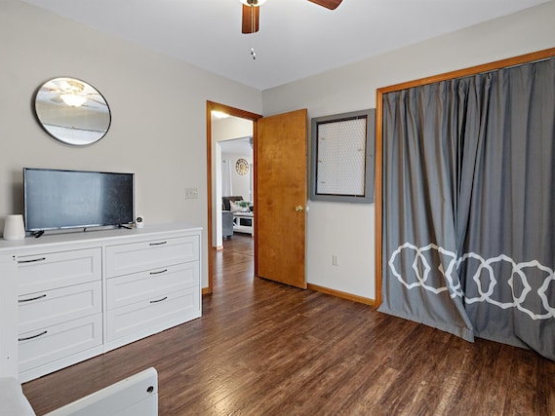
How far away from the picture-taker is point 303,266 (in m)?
3.55

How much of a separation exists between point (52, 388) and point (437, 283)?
2885mm

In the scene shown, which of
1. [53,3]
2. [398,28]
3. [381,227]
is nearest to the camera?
[53,3]

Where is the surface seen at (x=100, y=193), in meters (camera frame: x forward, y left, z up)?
(2.42, 1.43, 0.12)

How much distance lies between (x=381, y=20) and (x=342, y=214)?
70.6 inches

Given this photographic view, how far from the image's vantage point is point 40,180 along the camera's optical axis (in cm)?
209

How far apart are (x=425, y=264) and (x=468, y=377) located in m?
0.96

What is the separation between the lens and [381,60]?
117 inches

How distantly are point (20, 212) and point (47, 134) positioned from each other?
61 cm

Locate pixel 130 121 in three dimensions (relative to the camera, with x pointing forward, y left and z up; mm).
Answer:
(2720, 1336, 787)

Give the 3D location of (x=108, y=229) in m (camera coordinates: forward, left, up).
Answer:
(2.52, 1.42, -0.18)

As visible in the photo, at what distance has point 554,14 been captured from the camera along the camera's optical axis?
7.04 feet

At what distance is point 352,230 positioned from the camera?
127 inches

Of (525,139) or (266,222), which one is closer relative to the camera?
(525,139)

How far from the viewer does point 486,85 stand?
7.80 ft

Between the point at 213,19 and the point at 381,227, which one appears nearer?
the point at 213,19

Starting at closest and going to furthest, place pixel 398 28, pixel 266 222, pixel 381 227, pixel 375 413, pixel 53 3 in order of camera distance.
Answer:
pixel 375 413 → pixel 53 3 → pixel 398 28 → pixel 381 227 → pixel 266 222

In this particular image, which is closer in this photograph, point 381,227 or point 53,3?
point 53,3

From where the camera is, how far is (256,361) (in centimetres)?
207

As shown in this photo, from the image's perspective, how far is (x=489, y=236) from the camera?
7.86 ft

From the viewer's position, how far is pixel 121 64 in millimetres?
2650

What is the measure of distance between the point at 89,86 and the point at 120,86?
0.89ft

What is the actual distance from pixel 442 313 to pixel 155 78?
336cm
